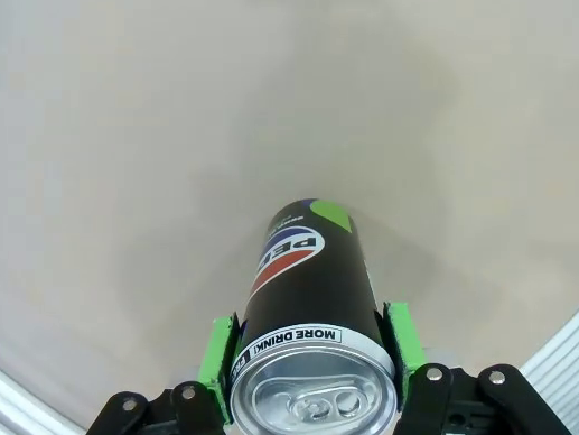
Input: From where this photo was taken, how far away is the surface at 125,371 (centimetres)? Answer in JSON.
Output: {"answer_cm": 31.5}
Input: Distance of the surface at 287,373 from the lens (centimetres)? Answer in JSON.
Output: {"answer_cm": 11.2}
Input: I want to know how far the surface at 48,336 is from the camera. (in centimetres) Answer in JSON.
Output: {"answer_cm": 30.5}
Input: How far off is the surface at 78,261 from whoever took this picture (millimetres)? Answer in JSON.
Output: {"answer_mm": 277}
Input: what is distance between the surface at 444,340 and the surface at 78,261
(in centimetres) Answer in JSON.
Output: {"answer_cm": 28.9}
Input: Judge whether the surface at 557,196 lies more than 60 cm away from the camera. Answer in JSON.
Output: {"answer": false}
